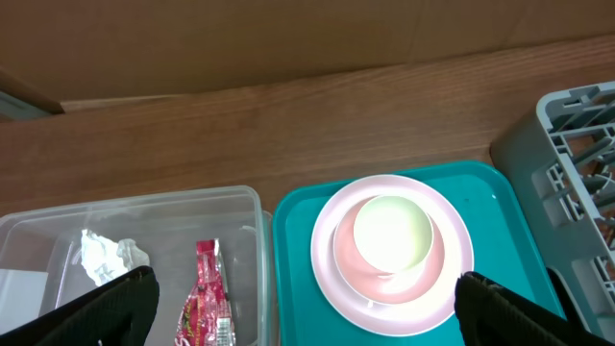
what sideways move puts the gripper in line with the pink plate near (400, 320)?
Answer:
Something like 10.2 cm right.
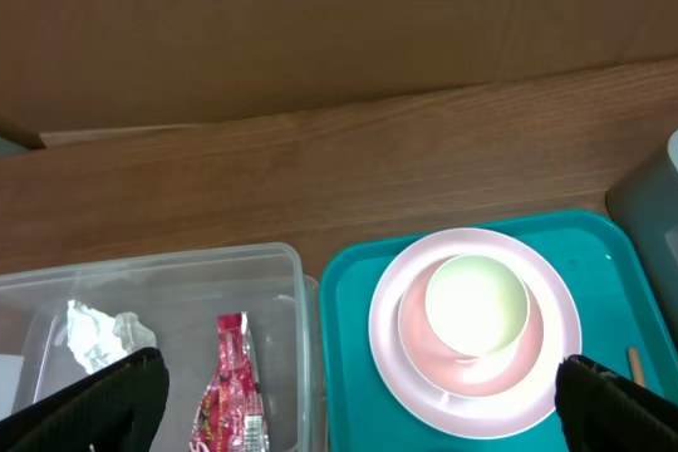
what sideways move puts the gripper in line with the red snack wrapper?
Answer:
Something like 11.7 cm left.
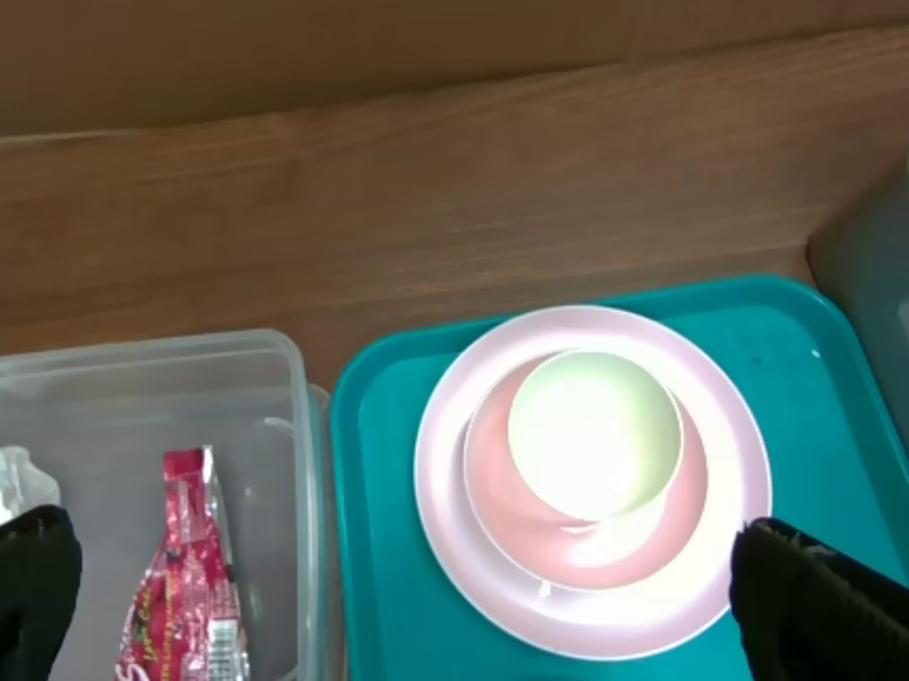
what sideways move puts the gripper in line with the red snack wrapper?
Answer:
Something like 11.8 cm left.
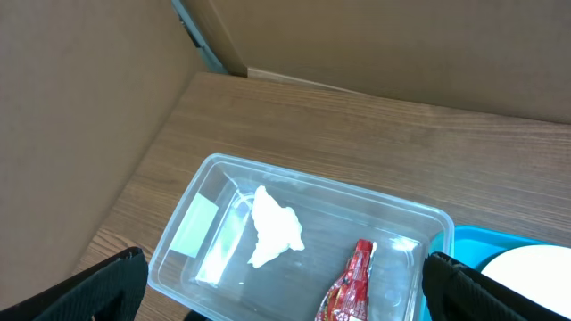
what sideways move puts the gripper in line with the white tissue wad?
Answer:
Something like 1.2 cm left.
